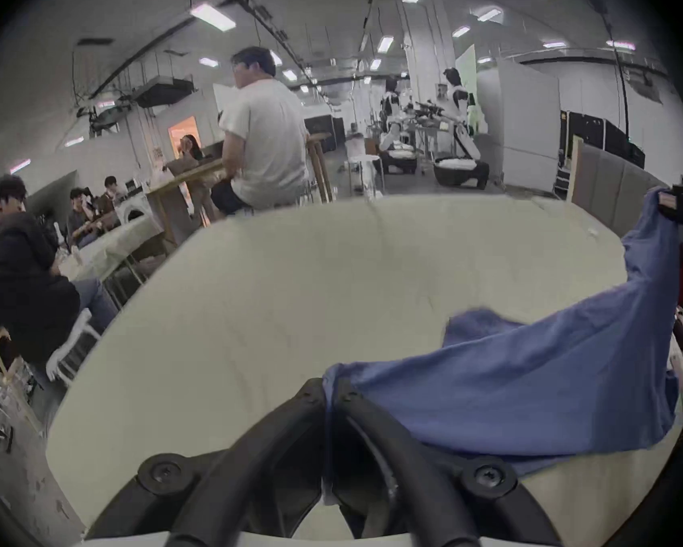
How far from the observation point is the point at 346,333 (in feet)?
1.22

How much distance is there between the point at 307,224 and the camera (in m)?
0.78

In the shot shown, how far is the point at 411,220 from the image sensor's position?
0.70 metres

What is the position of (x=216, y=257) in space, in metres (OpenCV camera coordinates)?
(-0.408, -0.056, 0.679)

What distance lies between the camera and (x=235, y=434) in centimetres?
23.7

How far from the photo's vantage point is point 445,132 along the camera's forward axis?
286.8 cm

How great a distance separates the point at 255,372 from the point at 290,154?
3.768 ft

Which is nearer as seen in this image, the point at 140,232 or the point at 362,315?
the point at 362,315

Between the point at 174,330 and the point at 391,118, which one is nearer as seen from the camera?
the point at 174,330

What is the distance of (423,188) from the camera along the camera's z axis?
263.0 centimetres

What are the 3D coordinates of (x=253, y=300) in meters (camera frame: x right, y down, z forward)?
(-0.191, 0.058, 0.471)

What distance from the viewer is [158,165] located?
16.301ft

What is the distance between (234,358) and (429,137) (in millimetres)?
3925

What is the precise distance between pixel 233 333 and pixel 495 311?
49.2 centimetres

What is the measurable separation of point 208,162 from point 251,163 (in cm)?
85.0

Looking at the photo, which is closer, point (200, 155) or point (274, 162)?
point (274, 162)

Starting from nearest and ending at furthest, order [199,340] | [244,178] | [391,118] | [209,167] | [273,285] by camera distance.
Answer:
[199,340] → [273,285] → [244,178] → [209,167] → [391,118]

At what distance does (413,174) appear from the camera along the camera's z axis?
3.30 metres

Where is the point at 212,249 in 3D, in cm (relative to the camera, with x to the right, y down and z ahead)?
(-46.9, -9.4, 74.6)

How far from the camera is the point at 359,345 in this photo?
1.141 feet

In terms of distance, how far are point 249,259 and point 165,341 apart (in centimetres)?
33.0

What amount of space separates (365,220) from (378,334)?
474mm

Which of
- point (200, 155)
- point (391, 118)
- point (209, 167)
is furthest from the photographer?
point (391, 118)
